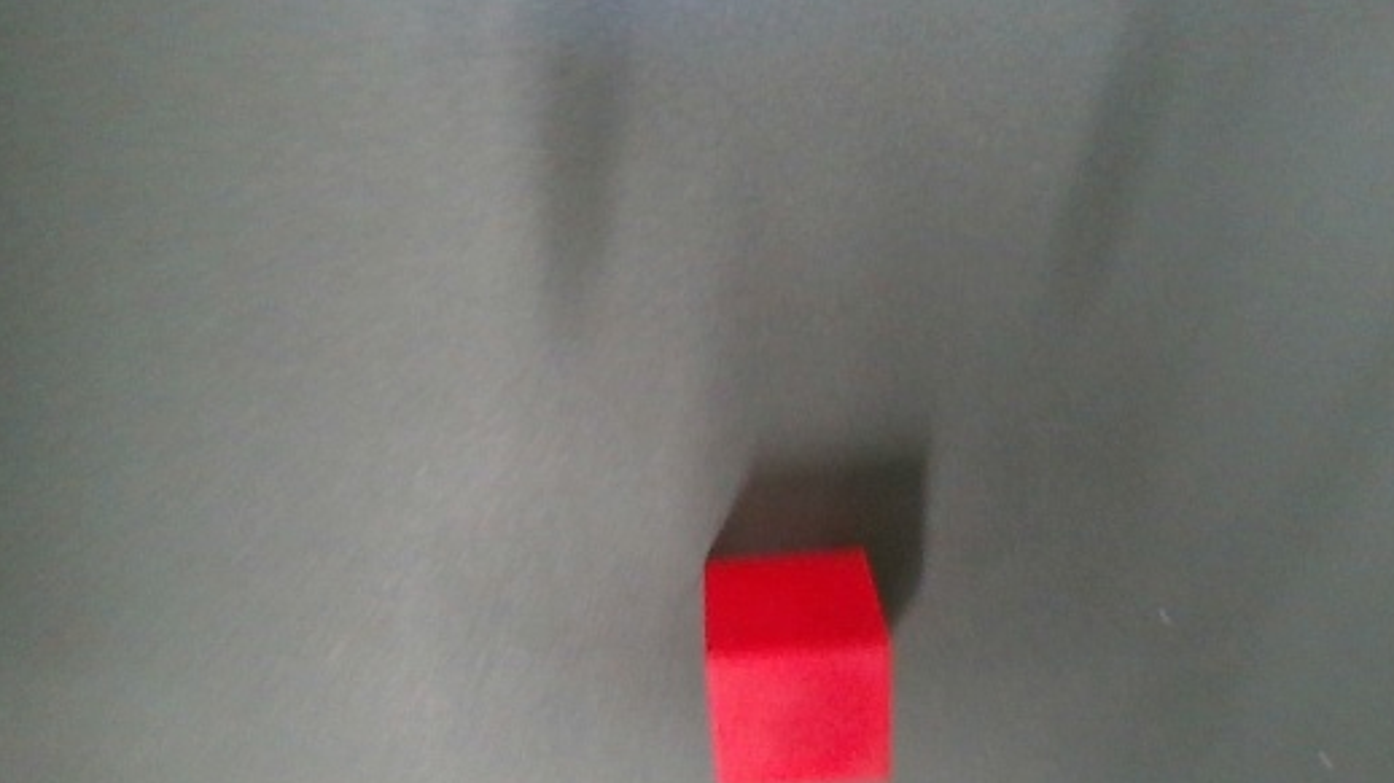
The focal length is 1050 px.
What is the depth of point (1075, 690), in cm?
25.0
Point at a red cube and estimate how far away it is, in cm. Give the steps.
Position in the image: (797, 636)
Edges: (709, 678), (891, 668)
Apparent span = √((891 - 709)² + (678 - 668)²) = 182 px
True span ≈ 3.4 cm
Distance from the camera = focal length × true span / apparent span = 1050 × 3.4 / 182 = 19.6 cm
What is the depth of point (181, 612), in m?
0.234
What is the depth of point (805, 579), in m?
0.218
